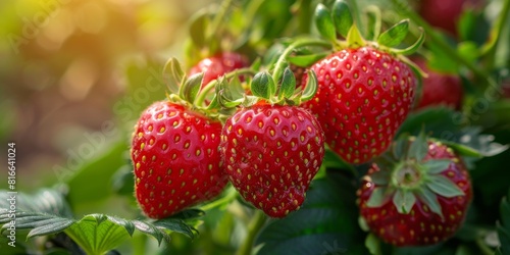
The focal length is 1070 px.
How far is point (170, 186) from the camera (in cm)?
33.7
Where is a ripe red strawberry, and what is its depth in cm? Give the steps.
Pixel: (175, 159)
Edges: (172, 213), (177, 104)
Apparent size = sqrt((177 - 172)**2 + (213 - 104)**2) = 109 px
True size ~ 3.5 cm
Distance from the camera = focal length * true size / apparent size = 1070 * 3.5 / 109 = 34.4 cm
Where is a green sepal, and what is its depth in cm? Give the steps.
Pixel: (444, 186)
Edges: (427, 180), (463, 195)
Apparent size = sqrt((463 - 427)**2 + (195 - 180)**2) = 39 px
True size ~ 1.3 cm
Distance from the camera = focal length * true size / apparent size = 1070 * 1.3 / 39 = 35.7 cm
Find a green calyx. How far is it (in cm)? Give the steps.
Pixel: (412, 177)
Edges: (371, 179), (456, 184)
Apparent size = sqrt((456 - 371)**2 + (184 - 179)**2) = 85 px
True size ~ 2.8 cm
Distance from the camera = focal length * true size / apparent size = 1070 * 2.8 / 85 = 35.2 cm
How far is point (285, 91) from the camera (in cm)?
32.9
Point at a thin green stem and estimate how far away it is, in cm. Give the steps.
Pixel: (215, 82)
Edges: (193, 102), (248, 67)
Apparent size = sqrt((248 - 193)**2 + (102 - 67)**2) = 65 px
True size ~ 2.1 cm
Distance from the camera = focal length * true size / apparent size = 1070 * 2.1 / 65 = 34.6 cm
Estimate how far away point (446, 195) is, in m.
0.354
